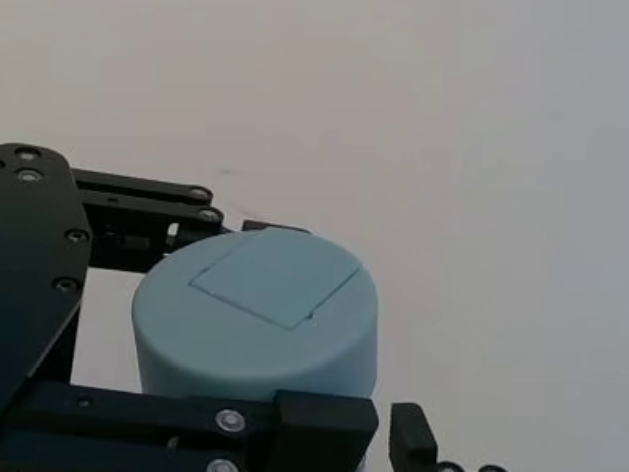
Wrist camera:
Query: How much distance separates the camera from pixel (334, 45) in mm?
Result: about 413 millimeters
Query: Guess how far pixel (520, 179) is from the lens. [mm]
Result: about 377 millimeters
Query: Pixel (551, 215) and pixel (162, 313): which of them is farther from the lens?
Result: pixel (551, 215)
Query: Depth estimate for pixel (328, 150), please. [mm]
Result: about 414 millimeters
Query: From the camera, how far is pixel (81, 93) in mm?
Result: about 472 millimeters
